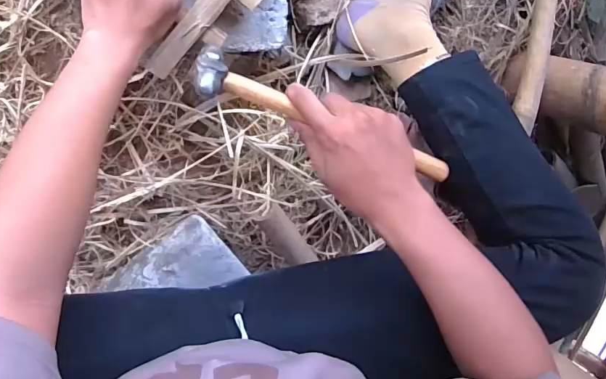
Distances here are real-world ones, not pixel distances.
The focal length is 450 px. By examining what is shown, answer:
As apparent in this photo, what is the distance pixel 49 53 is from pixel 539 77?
2.192 ft

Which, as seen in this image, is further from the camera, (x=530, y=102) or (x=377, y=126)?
(x=530, y=102)

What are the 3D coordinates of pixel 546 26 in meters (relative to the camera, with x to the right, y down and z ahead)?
(0.402, -0.229, 0.595)

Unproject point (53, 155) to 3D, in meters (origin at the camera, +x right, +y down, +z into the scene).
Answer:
(-0.168, -0.021, 0.268)

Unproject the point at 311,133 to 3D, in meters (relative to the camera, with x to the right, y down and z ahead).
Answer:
(0.008, -0.048, 0.389)

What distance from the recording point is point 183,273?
0.52 metres

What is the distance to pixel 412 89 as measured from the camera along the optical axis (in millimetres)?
533

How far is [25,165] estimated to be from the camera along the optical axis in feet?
0.83

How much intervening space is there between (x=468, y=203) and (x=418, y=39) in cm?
20.9

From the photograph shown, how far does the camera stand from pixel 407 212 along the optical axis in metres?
0.38

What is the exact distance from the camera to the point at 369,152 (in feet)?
1.24

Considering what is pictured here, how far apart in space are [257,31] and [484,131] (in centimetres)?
28.7

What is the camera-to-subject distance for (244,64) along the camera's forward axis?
1.769 feet

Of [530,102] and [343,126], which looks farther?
[530,102]

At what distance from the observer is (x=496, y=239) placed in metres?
0.52

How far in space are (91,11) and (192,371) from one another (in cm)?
31.8

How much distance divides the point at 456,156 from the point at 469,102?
0.07m

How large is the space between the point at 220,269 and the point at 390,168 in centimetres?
26.7

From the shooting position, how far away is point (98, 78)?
317 mm

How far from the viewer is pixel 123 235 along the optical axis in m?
0.55
